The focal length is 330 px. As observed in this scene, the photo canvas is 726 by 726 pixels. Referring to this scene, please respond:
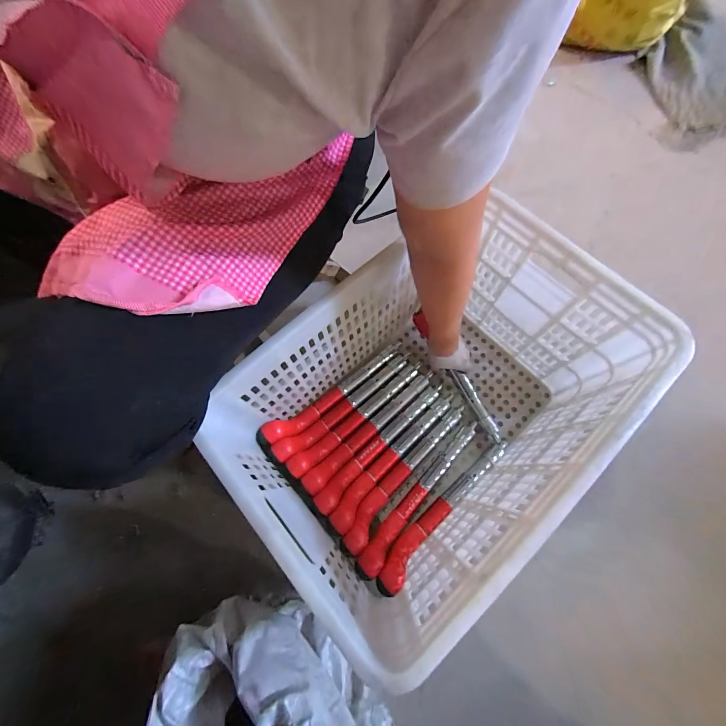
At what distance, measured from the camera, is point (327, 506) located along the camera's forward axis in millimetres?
508

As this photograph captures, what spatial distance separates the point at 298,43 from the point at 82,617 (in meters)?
0.835

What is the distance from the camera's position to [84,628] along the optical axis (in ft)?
1.789

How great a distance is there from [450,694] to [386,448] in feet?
1.252

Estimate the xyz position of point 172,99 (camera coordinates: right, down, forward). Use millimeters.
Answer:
(-98, -135, 167)

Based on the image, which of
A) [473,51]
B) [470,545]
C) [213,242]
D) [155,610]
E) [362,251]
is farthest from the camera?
[362,251]

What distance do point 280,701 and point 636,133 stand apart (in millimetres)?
1503

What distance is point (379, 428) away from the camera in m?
0.624

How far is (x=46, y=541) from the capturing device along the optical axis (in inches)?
23.82

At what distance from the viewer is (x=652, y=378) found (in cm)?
38.5

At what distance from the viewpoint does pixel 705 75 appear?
1.032 metres

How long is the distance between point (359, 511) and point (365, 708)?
0.249 m

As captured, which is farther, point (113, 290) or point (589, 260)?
point (589, 260)

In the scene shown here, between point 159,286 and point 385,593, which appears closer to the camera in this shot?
point 159,286

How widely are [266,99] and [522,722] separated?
813mm

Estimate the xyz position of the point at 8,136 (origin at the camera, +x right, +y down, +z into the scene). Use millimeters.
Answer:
(-412, -263, 379)

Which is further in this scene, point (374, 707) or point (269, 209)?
point (374, 707)

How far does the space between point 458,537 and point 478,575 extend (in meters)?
0.126

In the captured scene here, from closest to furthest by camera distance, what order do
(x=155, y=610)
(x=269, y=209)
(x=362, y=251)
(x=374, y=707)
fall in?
1. (x=269, y=209)
2. (x=374, y=707)
3. (x=155, y=610)
4. (x=362, y=251)

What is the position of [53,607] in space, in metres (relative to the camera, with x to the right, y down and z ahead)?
(-0.531, 0.419, 0.559)

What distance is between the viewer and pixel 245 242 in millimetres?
301

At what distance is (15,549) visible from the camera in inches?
24.67

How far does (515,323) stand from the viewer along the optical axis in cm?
60.7
